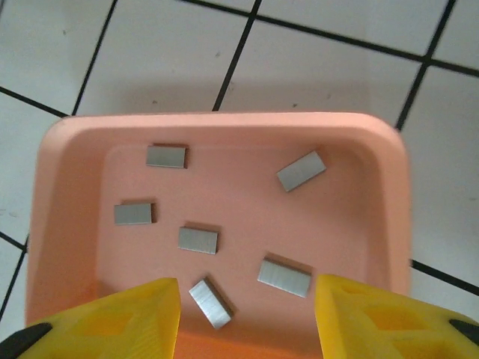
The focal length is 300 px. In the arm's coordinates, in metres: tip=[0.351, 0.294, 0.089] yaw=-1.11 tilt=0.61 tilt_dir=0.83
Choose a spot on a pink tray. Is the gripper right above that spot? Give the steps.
Pink tray: pixel (224, 127)
Where the gripper would land: (277, 257)
Error right in the picture ≈ -0.019 m
Error up in the picture ≈ 0.066 m
Picture right, in the arm's axes = (cos(yaw), sin(yaw)) = (cos(-1.11), sin(-1.11)) = (0.445, -0.896)
Picture up, in the arm's axes = (-sin(yaw), cos(yaw)) = (0.896, 0.445)
Move = error right · picture right + error up · picture up = -0.019 · (0.445, -0.896) + 0.066 · (0.896, 0.445) = (0.051, 0.046) m
Target = tip + move = (0.351, 0.294) + (0.051, 0.046) = (0.402, 0.340) m
Length of the move = √(0.051² + 0.046²) = 0.069 m
Lined up (within 0.02 m)? 0.069 ≥ 0.02, so no
